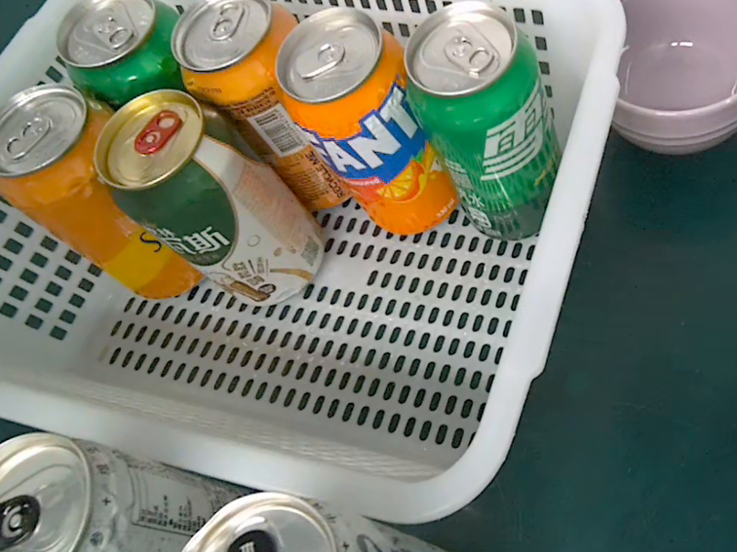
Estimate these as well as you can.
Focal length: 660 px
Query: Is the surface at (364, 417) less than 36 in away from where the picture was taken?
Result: yes
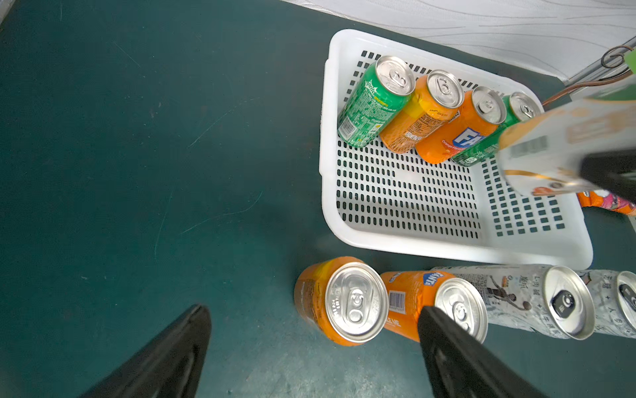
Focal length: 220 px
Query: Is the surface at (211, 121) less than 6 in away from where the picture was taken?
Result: no
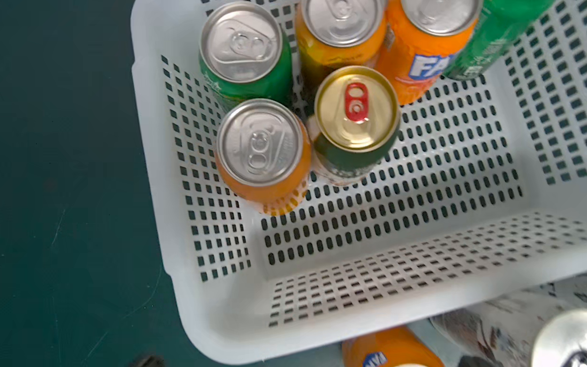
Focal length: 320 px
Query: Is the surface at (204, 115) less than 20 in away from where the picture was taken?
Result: yes
